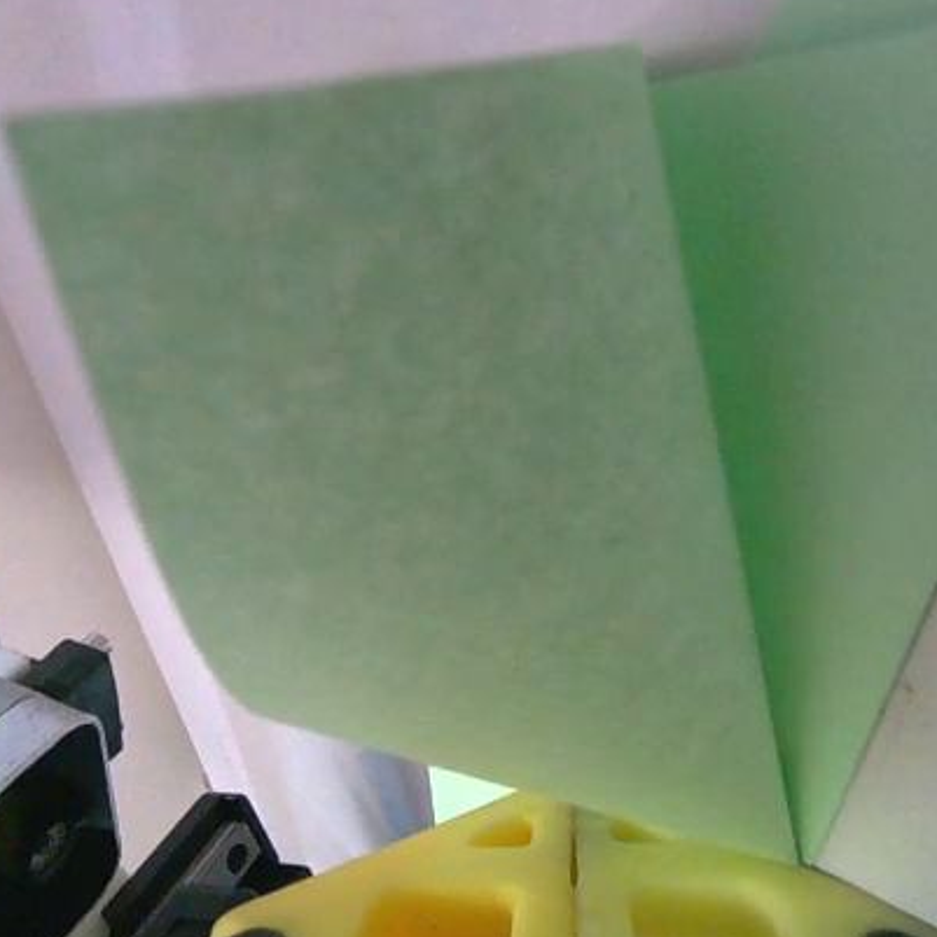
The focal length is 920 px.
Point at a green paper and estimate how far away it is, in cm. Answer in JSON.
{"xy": [384, 321], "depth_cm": 5.3}
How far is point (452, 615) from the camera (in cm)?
6.1
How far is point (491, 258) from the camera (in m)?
0.051
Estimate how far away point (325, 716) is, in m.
0.066
